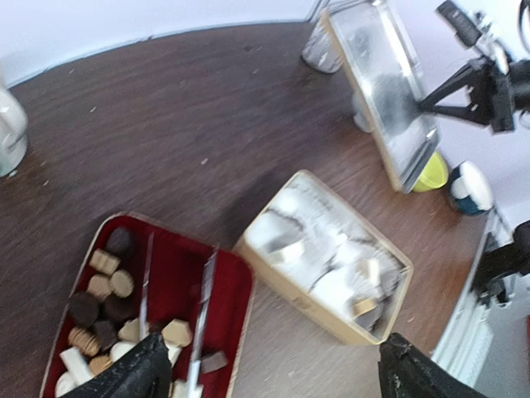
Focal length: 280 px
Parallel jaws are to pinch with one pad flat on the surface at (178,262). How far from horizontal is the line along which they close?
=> approx. 89°
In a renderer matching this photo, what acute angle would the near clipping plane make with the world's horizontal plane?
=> approx. 34°
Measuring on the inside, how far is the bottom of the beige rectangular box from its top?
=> approx. 3.7cm
